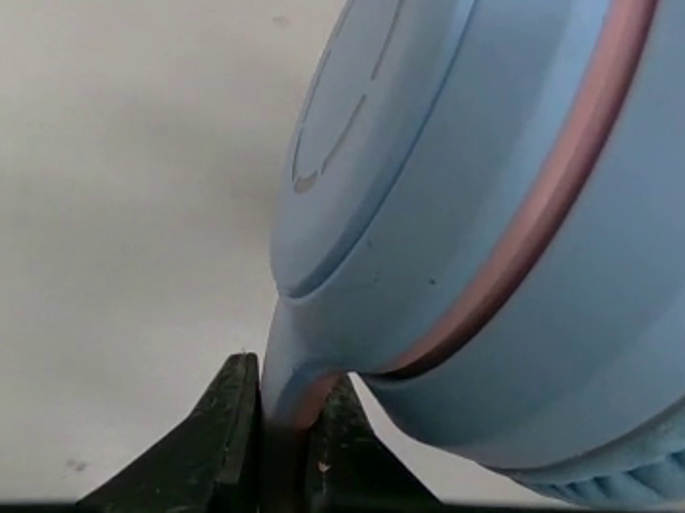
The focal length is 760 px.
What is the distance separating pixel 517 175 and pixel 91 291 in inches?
11.35

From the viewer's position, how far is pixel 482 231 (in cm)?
8.1

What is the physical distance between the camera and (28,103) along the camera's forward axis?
312 mm

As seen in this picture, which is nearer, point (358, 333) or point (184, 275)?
point (358, 333)

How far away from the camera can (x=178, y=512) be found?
0.253 feet

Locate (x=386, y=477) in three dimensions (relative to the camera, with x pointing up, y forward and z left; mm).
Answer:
(-26, 90, -5)

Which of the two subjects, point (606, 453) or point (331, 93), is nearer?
point (606, 453)

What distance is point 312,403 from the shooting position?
115 millimetres

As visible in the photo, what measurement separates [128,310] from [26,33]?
124 mm

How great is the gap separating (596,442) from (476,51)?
4.5cm

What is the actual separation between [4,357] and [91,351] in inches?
1.45

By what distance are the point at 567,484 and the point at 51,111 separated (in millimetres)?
283

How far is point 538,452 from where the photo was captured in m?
0.090

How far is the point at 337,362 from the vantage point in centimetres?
10.2

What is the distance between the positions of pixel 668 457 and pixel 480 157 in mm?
40

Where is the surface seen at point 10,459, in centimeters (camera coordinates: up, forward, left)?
(-8.9, 32.3, 14.5)

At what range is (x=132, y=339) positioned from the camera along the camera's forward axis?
1.137 feet

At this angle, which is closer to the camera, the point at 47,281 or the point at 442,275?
the point at 442,275

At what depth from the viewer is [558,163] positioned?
0.251 ft

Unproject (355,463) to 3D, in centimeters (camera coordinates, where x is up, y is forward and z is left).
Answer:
(-2.6, 9.4, -0.2)

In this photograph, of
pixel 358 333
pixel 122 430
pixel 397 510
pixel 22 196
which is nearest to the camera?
pixel 397 510

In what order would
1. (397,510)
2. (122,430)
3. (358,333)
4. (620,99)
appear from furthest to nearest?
(122,430) > (358,333) > (620,99) > (397,510)

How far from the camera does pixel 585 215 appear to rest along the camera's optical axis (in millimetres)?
77
